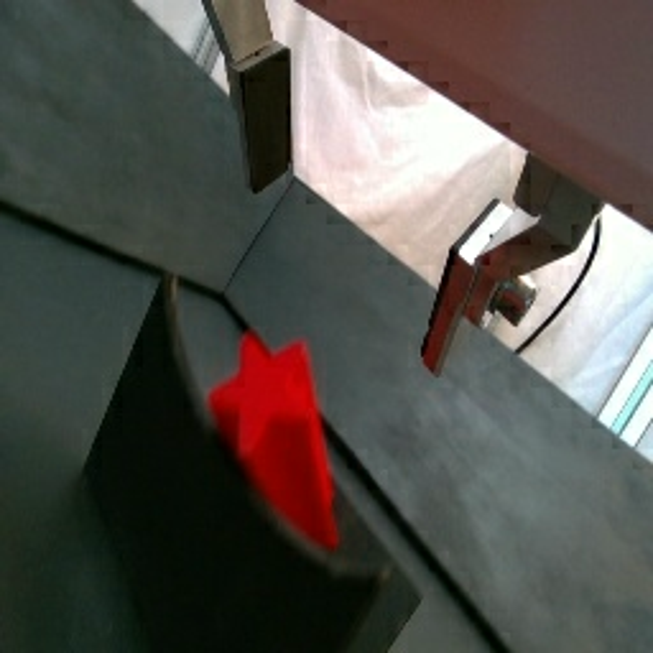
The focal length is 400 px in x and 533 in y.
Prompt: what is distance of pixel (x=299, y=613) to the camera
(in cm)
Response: 10.9 cm

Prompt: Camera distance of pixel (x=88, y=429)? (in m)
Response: 0.190 m

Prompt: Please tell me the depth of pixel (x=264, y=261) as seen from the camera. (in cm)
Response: 49.5 cm

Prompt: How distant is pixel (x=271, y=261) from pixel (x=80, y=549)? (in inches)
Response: 14.7 in

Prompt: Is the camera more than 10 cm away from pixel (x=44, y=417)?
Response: yes

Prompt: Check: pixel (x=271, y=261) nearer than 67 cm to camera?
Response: yes

